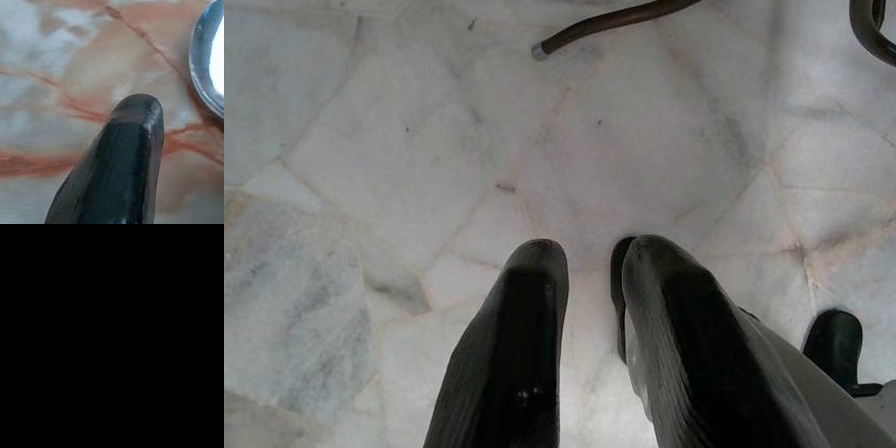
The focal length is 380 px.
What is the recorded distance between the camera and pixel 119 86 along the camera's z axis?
14.5 centimetres

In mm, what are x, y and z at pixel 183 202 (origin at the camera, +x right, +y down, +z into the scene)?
(21, 26, 108)

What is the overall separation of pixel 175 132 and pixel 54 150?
0.134 ft

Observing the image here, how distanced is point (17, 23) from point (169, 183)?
0.11 meters

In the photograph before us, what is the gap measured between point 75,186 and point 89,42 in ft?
0.34

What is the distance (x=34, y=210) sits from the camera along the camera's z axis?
0.375 feet

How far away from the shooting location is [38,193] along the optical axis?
0.12 meters

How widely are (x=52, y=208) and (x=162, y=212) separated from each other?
42 millimetres

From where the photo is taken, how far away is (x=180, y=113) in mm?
130

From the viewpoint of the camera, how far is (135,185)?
67mm

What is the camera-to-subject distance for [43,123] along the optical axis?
0.14 m

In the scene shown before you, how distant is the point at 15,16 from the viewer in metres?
0.19

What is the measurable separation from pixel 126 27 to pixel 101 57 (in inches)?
0.85

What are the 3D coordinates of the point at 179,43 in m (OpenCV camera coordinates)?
(0.028, -0.028, 0.156)

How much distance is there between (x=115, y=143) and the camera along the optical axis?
8.0 centimetres

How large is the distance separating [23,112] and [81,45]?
0.134ft

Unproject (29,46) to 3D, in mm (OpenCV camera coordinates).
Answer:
(-35, -28, 169)

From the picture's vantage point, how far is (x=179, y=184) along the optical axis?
0.368 ft
